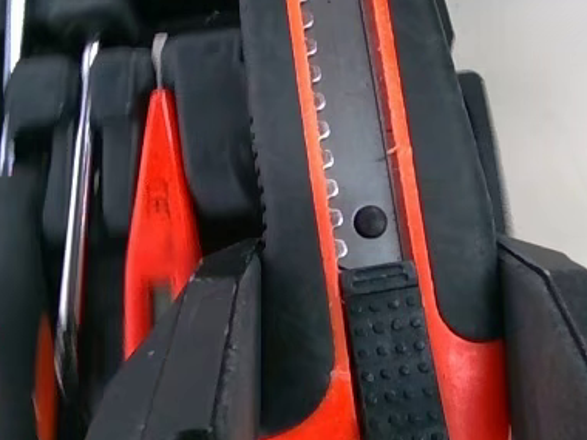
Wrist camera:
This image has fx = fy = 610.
Input: Quick one: depth of point (147, 23)? Roughly is fine.
Output: 0.17m
Input: how far point (147, 23) from point (363, 250)
Roughly is fine.
Output: 0.11m
Input: Check which of the utility knife at pixel (357, 165) and point (184, 107) is farther from the camera.
Output: Point (184, 107)
Input: how far between point (533, 300) and the utility knife at pixel (357, 165)
Roughly is fine.
Output: 0.04m
Input: Now find how far point (51, 334) is from point (184, 107). Roughly is fine.
Output: 0.06m
Input: What's the 3D distance point (563, 192) to point (521, 317)? Roughly is fine.
Output: 0.07m
Input: Give me the range from the camera to point (363, 250). Roughly is fine.
Output: 0.10m
